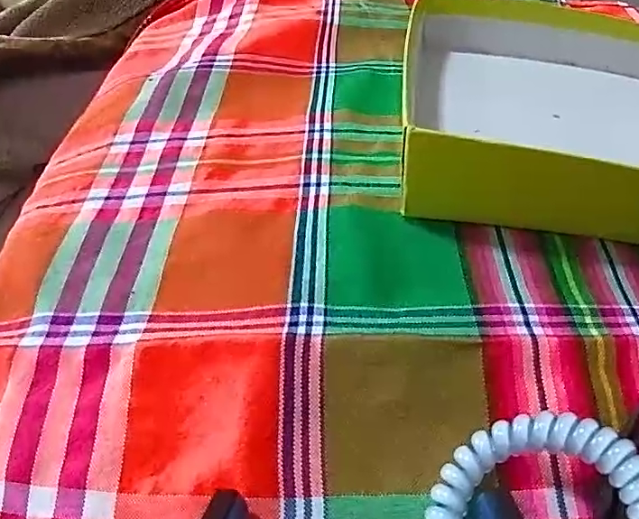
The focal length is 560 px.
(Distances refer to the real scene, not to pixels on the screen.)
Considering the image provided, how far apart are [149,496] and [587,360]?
0.121m

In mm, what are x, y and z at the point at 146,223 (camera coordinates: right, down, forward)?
(-61, -14, 192)

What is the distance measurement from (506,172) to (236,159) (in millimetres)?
104

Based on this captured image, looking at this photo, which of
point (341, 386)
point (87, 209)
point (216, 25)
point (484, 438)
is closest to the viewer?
point (484, 438)

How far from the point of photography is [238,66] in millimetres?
267

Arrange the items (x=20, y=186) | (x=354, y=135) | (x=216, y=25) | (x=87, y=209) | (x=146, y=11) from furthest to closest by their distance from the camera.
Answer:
(x=146, y=11), (x=20, y=186), (x=216, y=25), (x=354, y=135), (x=87, y=209)

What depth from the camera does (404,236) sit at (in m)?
0.179

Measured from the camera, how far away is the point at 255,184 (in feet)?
0.664

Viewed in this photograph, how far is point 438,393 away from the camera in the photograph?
0.136 meters

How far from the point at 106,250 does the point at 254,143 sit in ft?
0.244

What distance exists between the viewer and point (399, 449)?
0.126m

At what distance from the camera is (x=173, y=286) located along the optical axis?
0.167 meters

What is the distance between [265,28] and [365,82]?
0.263ft

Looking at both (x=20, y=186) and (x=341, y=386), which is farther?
(x=20, y=186)

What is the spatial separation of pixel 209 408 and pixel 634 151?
198 millimetres

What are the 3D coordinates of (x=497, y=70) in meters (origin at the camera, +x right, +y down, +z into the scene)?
(0.087, -0.098, 0.260)

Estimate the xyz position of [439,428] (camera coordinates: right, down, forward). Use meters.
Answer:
(0.029, 0.041, 0.129)

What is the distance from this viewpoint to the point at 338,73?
26.4cm

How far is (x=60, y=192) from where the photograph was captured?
21.2 cm

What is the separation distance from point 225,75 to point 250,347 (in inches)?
6.49

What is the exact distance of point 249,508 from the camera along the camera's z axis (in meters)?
0.117

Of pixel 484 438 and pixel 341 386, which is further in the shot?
pixel 341 386

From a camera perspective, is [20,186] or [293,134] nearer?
[293,134]
